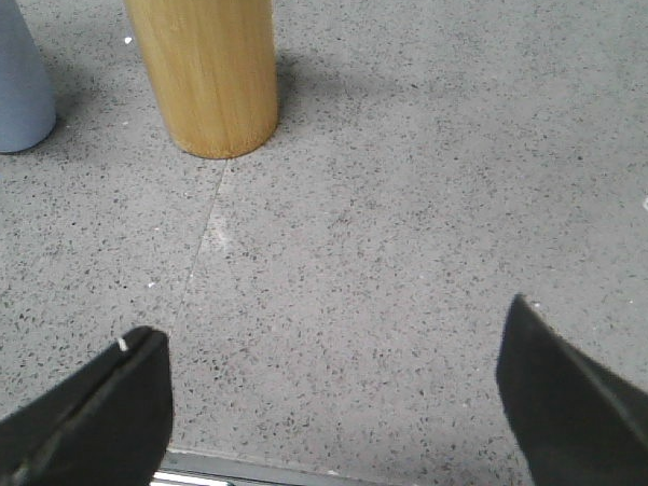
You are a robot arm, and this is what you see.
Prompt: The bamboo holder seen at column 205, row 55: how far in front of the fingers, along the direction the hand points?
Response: 203mm

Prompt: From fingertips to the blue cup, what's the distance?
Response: 300mm

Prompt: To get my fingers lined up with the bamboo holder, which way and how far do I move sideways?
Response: left by 68mm

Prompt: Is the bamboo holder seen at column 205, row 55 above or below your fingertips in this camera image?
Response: above

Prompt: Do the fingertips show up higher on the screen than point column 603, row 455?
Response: yes

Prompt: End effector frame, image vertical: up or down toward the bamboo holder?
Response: up

